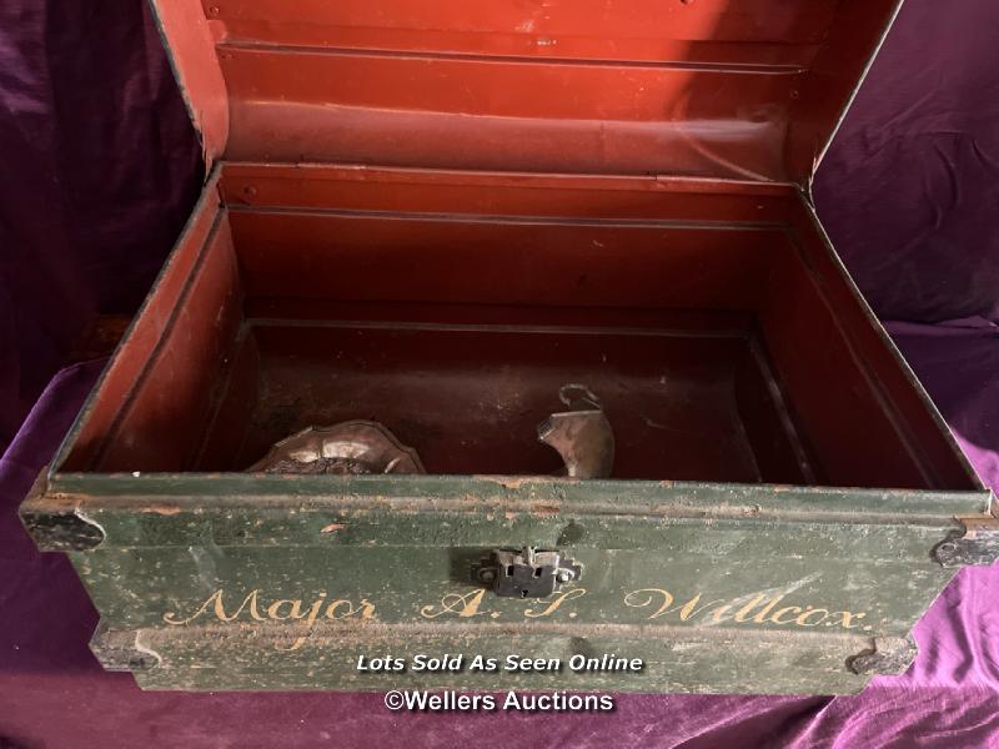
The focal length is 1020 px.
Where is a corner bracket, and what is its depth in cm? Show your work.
Location: (884, 657)
Edge pixels: (847, 667), (917, 647)
Apparent size = √((917 − 847)² + (667 − 647)²) = 73 px
Actual size ≈ 5.6 cm
Depth = focal length × actual size ÷ apparent size = 1020 × 5.6 ÷ 73 = 78.2 cm
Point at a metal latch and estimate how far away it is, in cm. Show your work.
Location: (526, 572)
Edge pixels: (472, 573), (582, 571)
Apparent size = √((582 − 472)² + (573 − 571)²) = 110 px
Actual size ≈ 7.7 cm
Depth = focal length × actual size ÷ apparent size = 1020 × 7.7 ÷ 110 = 71.4 cm
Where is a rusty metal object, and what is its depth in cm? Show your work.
Location: (341, 452)
Edge pixels: (247, 468), (415, 451)
Apparent size = √((415 − 247)² + (468 − 451)²) = 169 px
Actual size ≈ 17.0 cm
Depth = focal length × actual size ÷ apparent size = 1020 × 17.0 ÷ 169 = 102.6 cm
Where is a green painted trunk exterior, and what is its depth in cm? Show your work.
Location: (427, 602)
Edge pixels: (38, 534), (944, 579)
Apparent size = √((944 − 38)² + (579 − 534)²) = 907 px
Actual size ≈ 65.1 cm
Depth = focal length × actual size ÷ apparent size = 1020 × 65.1 ÷ 907 = 73.2 cm
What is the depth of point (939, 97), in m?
1.095
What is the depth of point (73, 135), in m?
1.053
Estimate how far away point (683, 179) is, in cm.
99.3
